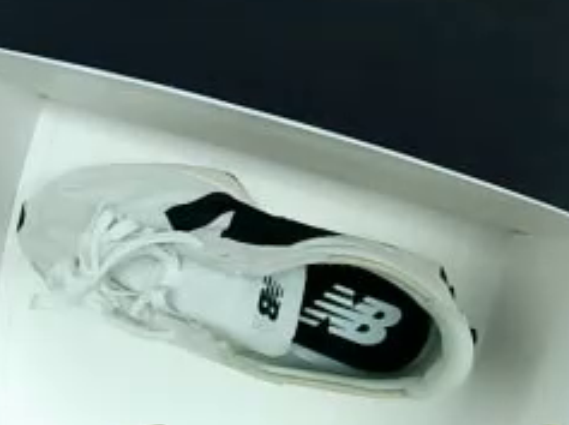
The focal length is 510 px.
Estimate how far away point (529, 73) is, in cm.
35.1
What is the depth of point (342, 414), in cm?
34.6
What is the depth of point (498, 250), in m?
0.349
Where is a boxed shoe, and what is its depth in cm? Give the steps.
Pixel: (238, 294)
Opposite edges: (217, 361), (273, 215)
Size in the image = √((273 - 217)² + (361 - 215)²) = 156 px
Real size ≈ 8.6 cm
Depth = focal length · real size / size in the image = 510 · 8.6 / 156 = 28.1 cm
